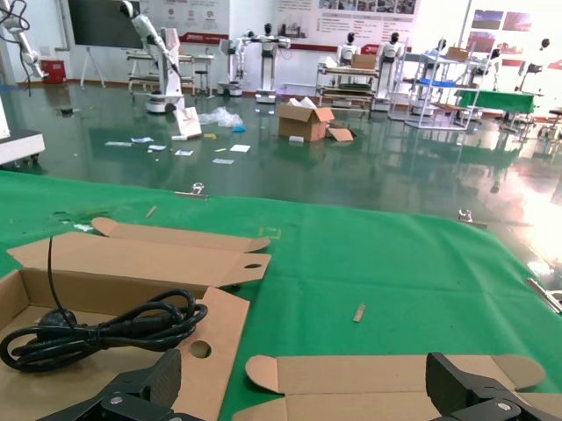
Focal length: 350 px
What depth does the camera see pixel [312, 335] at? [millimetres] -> 404 millimetres.
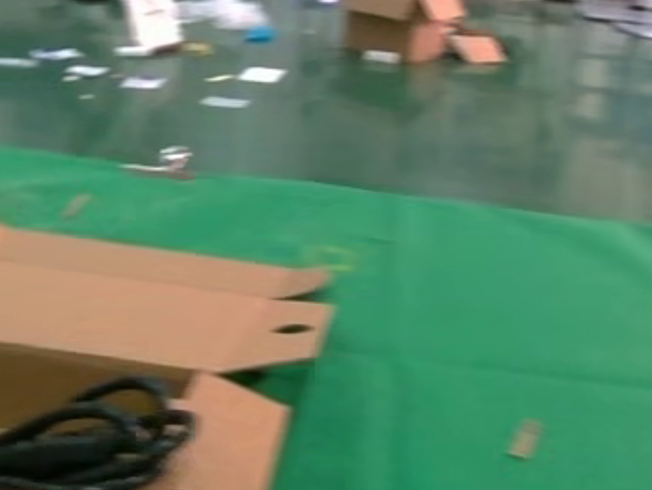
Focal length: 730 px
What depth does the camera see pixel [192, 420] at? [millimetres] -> 336 millimetres.
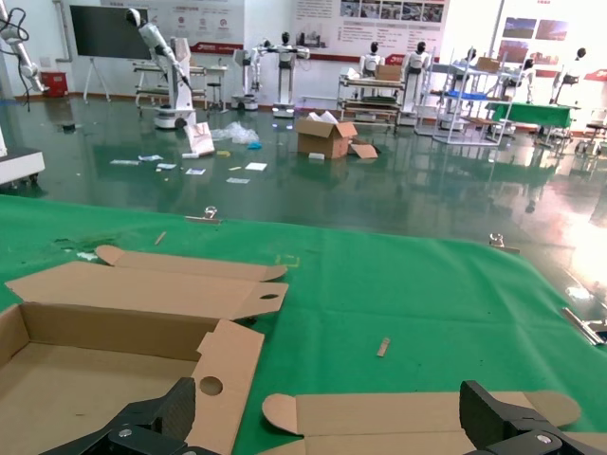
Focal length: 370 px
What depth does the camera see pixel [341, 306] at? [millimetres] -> 520 millimetres.
